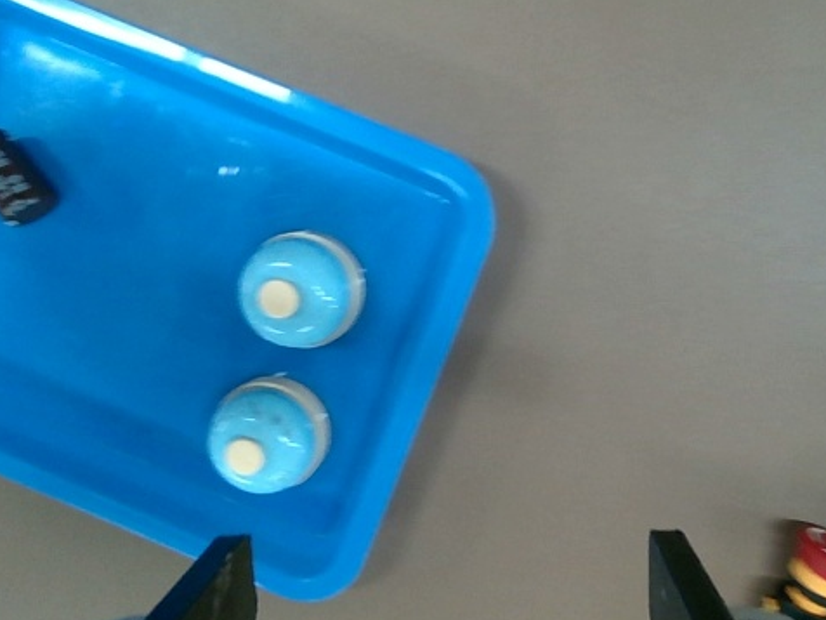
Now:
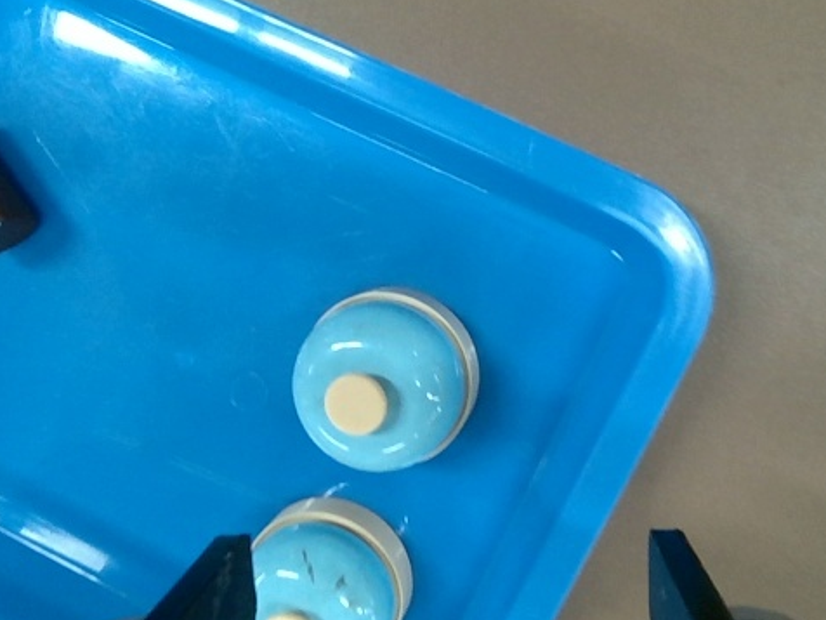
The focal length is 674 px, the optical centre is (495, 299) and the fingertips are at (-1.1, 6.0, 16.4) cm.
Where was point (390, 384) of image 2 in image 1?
[297, 286]
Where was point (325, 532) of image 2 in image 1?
[267, 392]
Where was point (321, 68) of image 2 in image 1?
[246, 91]
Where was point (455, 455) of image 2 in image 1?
[352, 342]
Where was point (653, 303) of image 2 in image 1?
[461, 228]
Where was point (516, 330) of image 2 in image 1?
[385, 254]
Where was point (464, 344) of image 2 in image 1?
[351, 265]
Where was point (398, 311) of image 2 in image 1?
[305, 243]
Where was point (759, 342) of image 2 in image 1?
[535, 252]
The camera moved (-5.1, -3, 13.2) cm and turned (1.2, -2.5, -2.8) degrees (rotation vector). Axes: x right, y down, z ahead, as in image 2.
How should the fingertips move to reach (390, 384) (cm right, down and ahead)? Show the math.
Same point in image 1: (297, 286)
Lens distortion: small
Corrected for the turn = (297, 286) rotated by (-1.2, 2.5, 2.8) degrees = (329, 291)
Parallax in y = 291 - 384 = -93 px
Pixels from centre = 291 - 299 = -8 px
Depth = (focal length * move down - pixels from centre * move ahead) / parallax = (674 * (-3) - (-8) * 13.2) / (-93) = (-2022 - (-105.6)) / (-93) = -1916.4 / (-93) = 20.6 cm
Right of the camera = (x - centre x) * depth / focal length = (390 - 495) * 20.6 / 674 = -3.2 cm
Down from the camera = (y - centre y) * depth / focal length = (384 - 299) * 20.6 / 674 = 2.6 cm
Offset = (right, down, depth) - fingertips = (-3.2, 2.6, 20.6) - (-1.1, 6.0, 16.4) = (-2.1, -3.4, 4.2) cm
If I closed now, would that point be between the fingertips? no
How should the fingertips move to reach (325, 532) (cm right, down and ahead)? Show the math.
Same point in image 1: (267, 392)
Lens distortion: small
Corrected for the turn = (267, 392) rotated by (-1.2, 2.5, 2.8) degrees = (294, 395)
Parallax in y = 395 - 532 = -137 px
Pixels from centre = 395 - 299 = 96 px
Depth = (focal length * move down - pixels from centre * move ahead) / parallax = (674 * (-3) - 96 * 13.2) / (-137) = (-2022 - 1267.2) / (-137) = -3289.2 / (-137) = 24.0 cm
Right of the camera = (x - centre x) * depth / focal length = (325 - 495) * 24.0 / 674 = -6.1 cm
Down from the camera = (y - centre y) * depth / focal length = (532 - 299) * 24.0 / 674 = 8.3 cm
Offset = (right, down, depth) - fingertips = (-6.1, 8.3, 24.0) - (-1.1, 6.0, 16.4) = (-5.0, 2.3, 7.6) cm
If I closed now, would that point be between the fingertips? no
